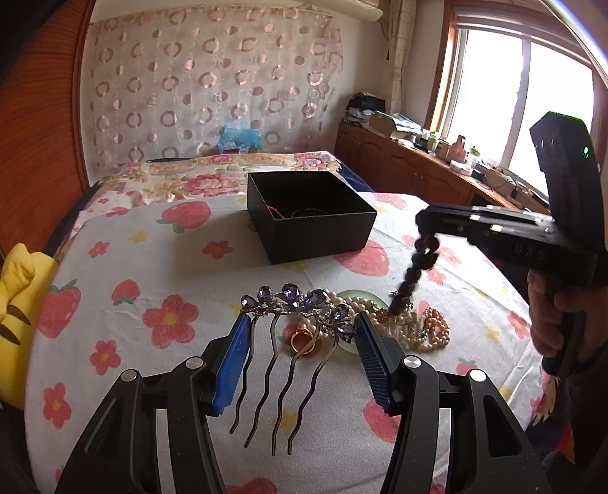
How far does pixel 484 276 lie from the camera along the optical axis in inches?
11.76

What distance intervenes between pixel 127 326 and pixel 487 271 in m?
0.50

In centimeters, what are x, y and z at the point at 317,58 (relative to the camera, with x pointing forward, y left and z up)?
(150.4, -11.9, 176.3)

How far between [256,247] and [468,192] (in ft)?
4.33

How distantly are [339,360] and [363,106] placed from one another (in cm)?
222.7

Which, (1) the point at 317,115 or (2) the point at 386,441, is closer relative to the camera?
(2) the point at 386,441

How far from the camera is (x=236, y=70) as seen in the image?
1.40 meters

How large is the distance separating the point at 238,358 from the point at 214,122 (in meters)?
2.10

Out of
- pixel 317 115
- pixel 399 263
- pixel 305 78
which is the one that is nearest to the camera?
pixel 399 263

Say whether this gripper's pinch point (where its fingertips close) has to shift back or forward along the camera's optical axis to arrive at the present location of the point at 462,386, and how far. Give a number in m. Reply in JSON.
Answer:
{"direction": "back", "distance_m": 0.074}

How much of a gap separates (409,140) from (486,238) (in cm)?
185.3

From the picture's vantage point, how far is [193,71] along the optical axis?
1.25m

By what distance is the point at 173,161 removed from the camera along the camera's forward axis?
1.15 m

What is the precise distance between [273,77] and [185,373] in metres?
2.17

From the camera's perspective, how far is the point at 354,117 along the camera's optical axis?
1.90 meters

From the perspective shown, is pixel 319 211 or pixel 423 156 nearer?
pixel 319 211

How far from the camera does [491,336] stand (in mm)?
206

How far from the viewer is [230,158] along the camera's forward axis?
1239 millimetres

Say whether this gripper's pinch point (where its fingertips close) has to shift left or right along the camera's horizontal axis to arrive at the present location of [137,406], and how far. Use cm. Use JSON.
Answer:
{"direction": "left", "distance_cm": 5.0}

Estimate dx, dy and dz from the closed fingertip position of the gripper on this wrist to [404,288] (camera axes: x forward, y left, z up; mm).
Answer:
(58, -88, 9)

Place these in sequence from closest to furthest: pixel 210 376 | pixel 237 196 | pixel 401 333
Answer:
pixel 210 376, pixel 401 333, pixel 237 196

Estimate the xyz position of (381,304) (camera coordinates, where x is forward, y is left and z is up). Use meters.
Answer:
(0.228, -0.080, -0.047)

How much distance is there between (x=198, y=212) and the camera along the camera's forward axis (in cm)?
30.8

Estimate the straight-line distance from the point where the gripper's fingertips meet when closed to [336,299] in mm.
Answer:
80

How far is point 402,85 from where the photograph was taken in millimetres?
1600

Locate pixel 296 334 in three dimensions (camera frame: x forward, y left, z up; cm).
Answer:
(18.4, 0.6, -6.2)

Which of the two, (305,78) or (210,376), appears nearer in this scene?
(210,376)
